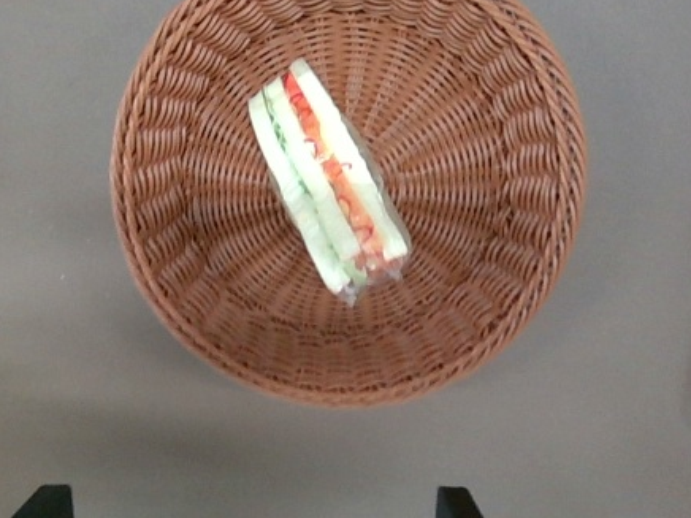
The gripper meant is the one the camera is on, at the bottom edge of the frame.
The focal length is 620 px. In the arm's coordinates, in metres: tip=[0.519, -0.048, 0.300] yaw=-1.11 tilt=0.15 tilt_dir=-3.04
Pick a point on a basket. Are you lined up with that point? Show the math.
Basket: pixel (492, 308)
Going straight down, the gripper lands at: (306, 250)
Error right in the picture: about 0.126 m
Error up in the picture: about -0.034 m
Picture right, in the arm's axes = (cos(yaw), sin(yaw)) = (cos(-1.11), sin(-1.11)) = (0.445, -0.896)
Picture up, in the arm's axes = (-sin(yaw), cos(yaw)) = (0.896, 0.445)
Move = error right * picture right + error up * picture up = 0.126 * (0.445, -0.896) + (-0.034) * (0.896, 0.445) = (0.026, -0.128) m
Goal = tip + move = (0.519, -0.048) + (0.026, -0.128) = (0.545, -0.176) m
Distance to move = sqrt(0.026^2 + (-0.128)^2) = 0.131 m
Lined up (within 0.02 m)? 0.131 >= 0.02, so no
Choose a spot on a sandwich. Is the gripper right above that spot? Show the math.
Sandwich: pixel (328, 179)
Going straight down, the gripper lands at: (306, 250)
Error right in the picture: about 0.016 m
Error up in the picture: about 0.060 m
Picture right, in the arm's axes = (cos(yaw), sin(yaw)) = (cos(-1.11), sin(-1.11)) = (0.445, -0.896)
Picture up, in the arm's axes = (-sin(yaw), cos(yaw)) = (0.896, 0.445)
Move = error right * picture right + error up * picture up = 0.016 * (0.445, -0.896) + 0.060 * (0.896, 0.445) = (0.061, 0.012) m
Goal = tip + move = (0.519, -0.048) + (0.061, 0.012) = (0.580, -0.036) m
Distance to move = sqrt(0.061^2 + 0.012^2) = 0.062 m
Lined up (within 0.02 m)? 0.062 >= 0.02, so no
